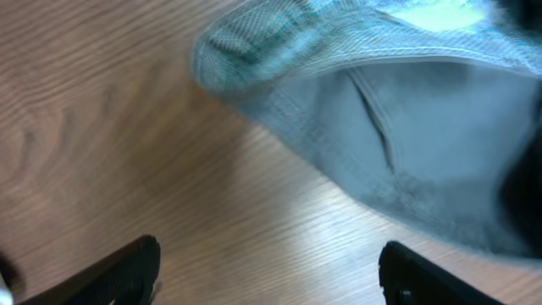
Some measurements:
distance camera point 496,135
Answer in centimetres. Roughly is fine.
Around 20 centimetres.
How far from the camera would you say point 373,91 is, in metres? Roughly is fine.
Around 0.18 metres.
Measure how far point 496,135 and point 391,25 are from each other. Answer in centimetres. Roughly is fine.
Around 12 centimetres.
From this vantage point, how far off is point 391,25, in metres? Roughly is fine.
Around 0.17 metres.
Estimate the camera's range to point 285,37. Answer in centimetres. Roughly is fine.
Around 17 centimetres.
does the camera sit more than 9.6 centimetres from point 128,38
Yes.
